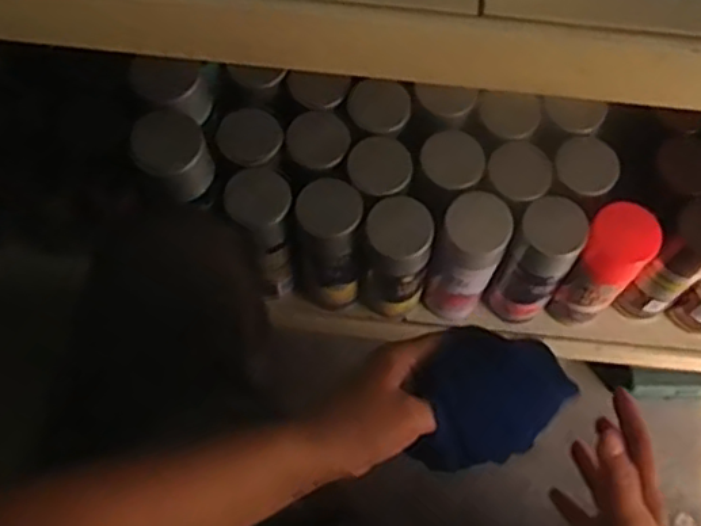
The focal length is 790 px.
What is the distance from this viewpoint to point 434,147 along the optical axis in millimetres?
738

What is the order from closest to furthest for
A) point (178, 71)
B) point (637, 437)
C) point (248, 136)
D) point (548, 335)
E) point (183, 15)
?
point (183, 15) → point (637, 437) → point (178, 71) → point (248, 136) → point (548, 335)

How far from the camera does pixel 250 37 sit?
42.0 cm

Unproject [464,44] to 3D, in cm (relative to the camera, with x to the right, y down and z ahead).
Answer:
(5.8, -11.2, 40.2)

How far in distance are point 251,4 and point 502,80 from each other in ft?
0.45

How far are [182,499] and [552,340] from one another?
558mm

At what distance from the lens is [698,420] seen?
984 mm

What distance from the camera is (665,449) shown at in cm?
98.1

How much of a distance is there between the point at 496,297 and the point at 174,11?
20.92 inches

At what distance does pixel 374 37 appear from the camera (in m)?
0.41

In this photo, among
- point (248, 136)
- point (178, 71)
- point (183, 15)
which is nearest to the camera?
point (183, 15)

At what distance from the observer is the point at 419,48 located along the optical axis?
40.9 cm

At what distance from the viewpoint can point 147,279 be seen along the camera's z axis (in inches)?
26.70

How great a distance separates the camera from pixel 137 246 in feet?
2.21

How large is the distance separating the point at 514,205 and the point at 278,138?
0.23m

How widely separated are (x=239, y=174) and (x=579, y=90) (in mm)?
385

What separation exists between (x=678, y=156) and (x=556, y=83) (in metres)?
0.39

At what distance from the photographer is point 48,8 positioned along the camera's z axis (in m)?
0.41

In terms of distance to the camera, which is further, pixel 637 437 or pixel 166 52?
pixel 637 437

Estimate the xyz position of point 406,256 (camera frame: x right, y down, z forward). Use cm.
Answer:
(5.1, -0.6, 71.7)

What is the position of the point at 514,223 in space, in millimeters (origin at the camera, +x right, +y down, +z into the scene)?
(153, -37, 731)

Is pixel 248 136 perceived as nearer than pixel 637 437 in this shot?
No
